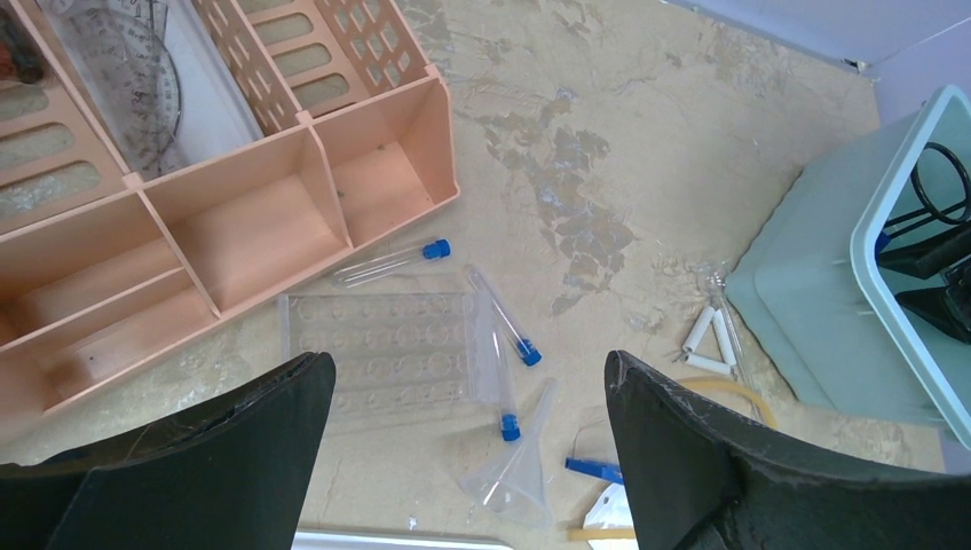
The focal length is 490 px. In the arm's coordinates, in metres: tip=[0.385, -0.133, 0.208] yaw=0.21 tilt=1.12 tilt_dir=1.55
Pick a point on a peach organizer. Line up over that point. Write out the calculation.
Peach organizer: pixel (143, 258)
Where the gripper would land: (350, 381)
Offset right in the picture: about -0.119 m
Offset up in the picture: about 0.063 m
Picture right, in the arm's axes = (cos(yaw), sin(yaw)) = (cos(0.21), sin(0.21)) = (0.978, 0.208)
Picture up, in the arm's axes = (-sin(yaw), cos(yaw)) = (-0.208, 0.978)
Move = offset right * picture right + offset up * picture up = -0.119 * (0.978, 0.208) + 0.063 * (-0.208, 0.978) = (-0.129, 0.037) m
Goal = tip + move = (0.385, -0.133) + (-0.129, 0.037) = (0.256, -0.096) m
Distance to move = sqrt((-0.129)^2 + 0.037^2) = 0.134 m
Lined up already (within 0.02 m)? 0.134 >= 0.02, so no
